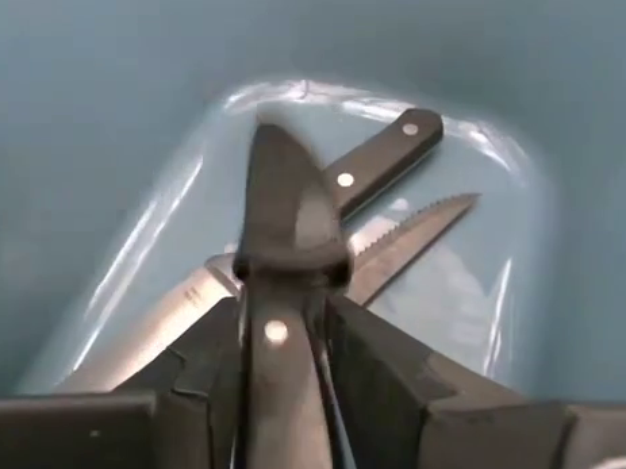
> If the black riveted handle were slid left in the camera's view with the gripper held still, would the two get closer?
Yes.
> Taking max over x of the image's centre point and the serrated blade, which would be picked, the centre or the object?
The object.
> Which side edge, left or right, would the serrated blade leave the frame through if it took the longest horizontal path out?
Left.
